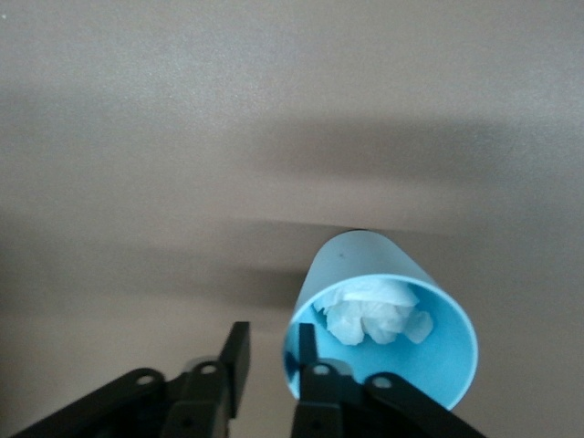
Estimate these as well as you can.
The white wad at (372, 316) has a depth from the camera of 7.3 inches.
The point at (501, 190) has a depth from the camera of 7.8 inches.
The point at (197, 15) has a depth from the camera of 7.1 inches.
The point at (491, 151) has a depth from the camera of 7.6 inches.
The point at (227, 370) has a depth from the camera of 5.0 inches.
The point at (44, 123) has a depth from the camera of 7.9 inches.
